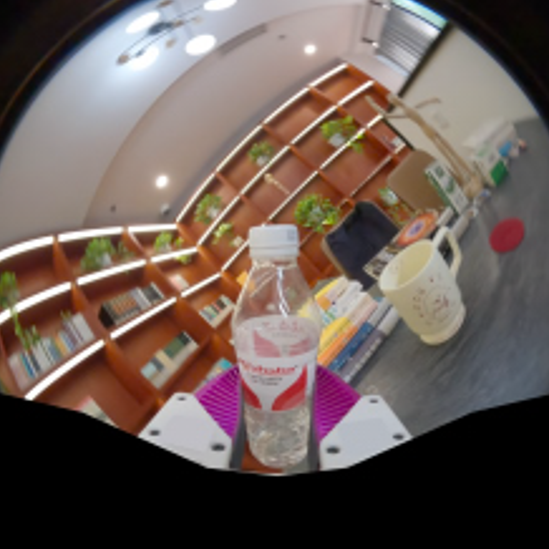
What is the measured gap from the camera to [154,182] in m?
1.887

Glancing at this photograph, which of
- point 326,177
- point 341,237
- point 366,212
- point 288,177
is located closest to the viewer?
point 366,212

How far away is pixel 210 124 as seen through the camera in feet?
5.797

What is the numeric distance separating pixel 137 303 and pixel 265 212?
169.3 centimetres

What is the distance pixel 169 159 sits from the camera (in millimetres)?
1796

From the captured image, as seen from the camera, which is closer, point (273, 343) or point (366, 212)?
point (273, 343)

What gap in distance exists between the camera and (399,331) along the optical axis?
1.020ft

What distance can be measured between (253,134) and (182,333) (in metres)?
2.219

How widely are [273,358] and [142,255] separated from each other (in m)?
2.078

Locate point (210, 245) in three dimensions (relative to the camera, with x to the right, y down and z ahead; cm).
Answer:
(-80.9, -36.6, 268.6)

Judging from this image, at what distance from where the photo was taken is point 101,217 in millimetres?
1600

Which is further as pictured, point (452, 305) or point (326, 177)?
point (326, 177)

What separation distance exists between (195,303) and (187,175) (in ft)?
4.797

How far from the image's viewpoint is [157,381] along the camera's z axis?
3.859 ft

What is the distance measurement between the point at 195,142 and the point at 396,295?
2.337 metres

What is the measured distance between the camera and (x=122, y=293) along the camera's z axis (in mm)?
1534

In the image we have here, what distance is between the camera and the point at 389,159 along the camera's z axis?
202.7 cm

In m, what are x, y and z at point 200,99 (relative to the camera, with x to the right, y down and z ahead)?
(-0.657, -1.530, 1.366)

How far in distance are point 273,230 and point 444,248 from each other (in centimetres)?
38.7

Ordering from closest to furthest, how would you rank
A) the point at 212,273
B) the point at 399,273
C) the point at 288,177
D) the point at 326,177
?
the point at 399,273
the point at 326,177
the point at 288,177
the point at 212,273

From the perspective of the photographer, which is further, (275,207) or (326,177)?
(275,207)

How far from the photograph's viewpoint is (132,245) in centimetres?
176.6

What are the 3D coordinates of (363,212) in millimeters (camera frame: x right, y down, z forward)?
(414, -288, 937)
